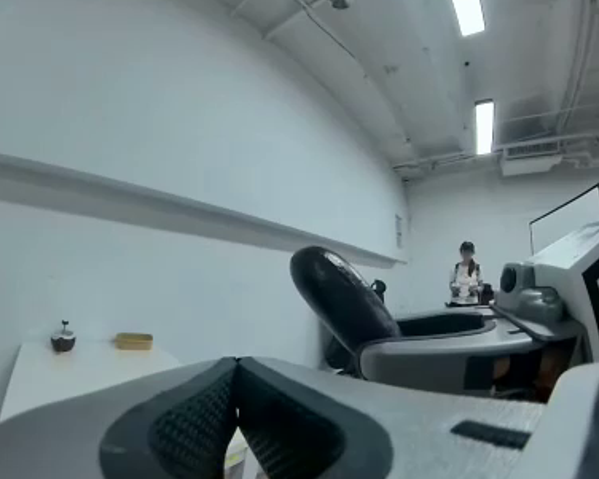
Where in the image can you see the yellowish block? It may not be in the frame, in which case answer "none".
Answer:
<136, 342>
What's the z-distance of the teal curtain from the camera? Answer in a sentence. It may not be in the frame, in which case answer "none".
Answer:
none
